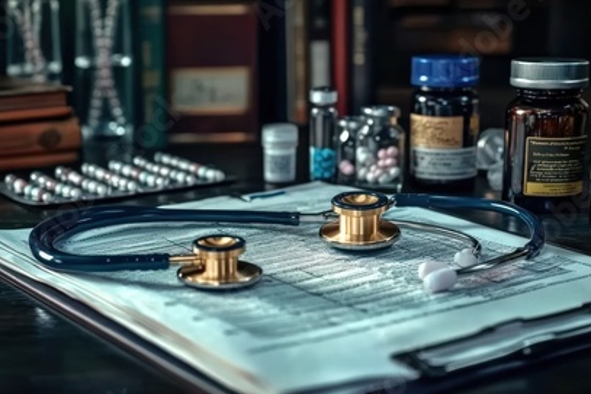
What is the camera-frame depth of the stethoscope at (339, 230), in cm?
84.2
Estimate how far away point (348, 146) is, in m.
1.175
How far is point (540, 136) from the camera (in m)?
0.991
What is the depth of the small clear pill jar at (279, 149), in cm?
118.6
